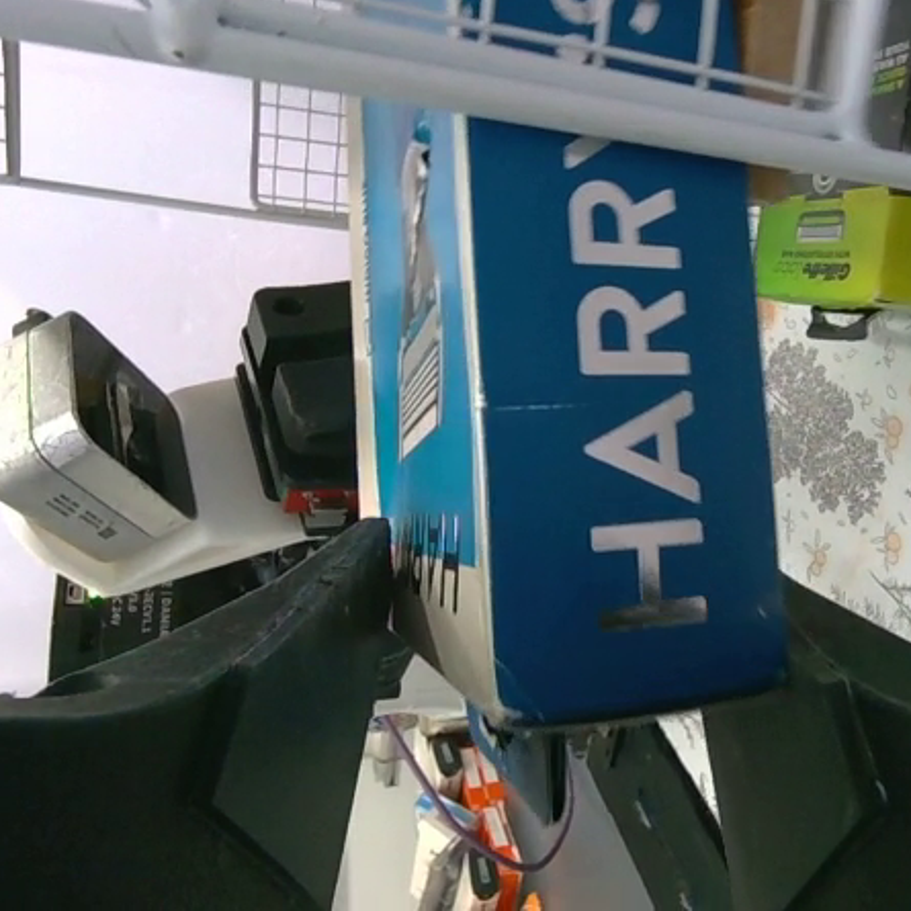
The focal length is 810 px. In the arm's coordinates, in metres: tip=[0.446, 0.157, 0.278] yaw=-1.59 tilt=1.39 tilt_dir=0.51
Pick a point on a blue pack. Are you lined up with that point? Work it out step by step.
Blue pack: pixel (555, 322)
Where the gripper would land, going straight down: right of the picture
Offset right in the picture ≈ 0.067 m (as if seen from straight overhead; perspective puts the point's pixel left of the landing spot)
Offset up in the picture ≈ 0.020 m
Picture right, in the arm's axes = (cos(yaw), sin(yaw)) = (cos(-1.59), sin(-1.59)) = (-0.019, -1.000)
Picture up, in the arm's axes = (-sin(yaw), cos(yaw)) = (1.000, -0.019)
Move = offset right × picture right + offset up × picture up = 0.067 × (-0.019, -1.000) + 0.020 × (1.000, -0.019) = (0.019, -0.067) m
Goal = tip + move = (0.446, 0.157) + (0.019, -0.067) = (0.465, 0.090) m
Distance to move = √(0.019² + (-0.067)²) = 0.070 m
Lined up (within 0.02 m)? 0.070 ≥ 0.02, so no
